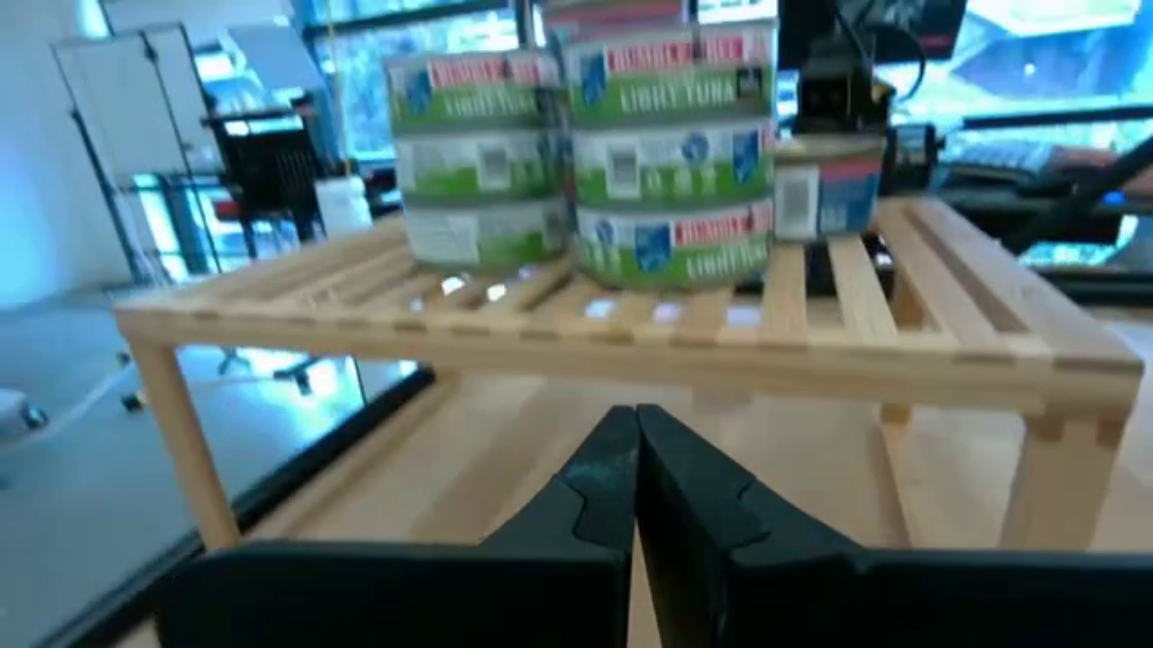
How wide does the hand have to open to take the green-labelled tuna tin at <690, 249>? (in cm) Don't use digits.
three centimetres
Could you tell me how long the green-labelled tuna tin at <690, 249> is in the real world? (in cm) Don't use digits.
eight centimetres
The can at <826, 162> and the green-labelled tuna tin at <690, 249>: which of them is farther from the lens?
the can
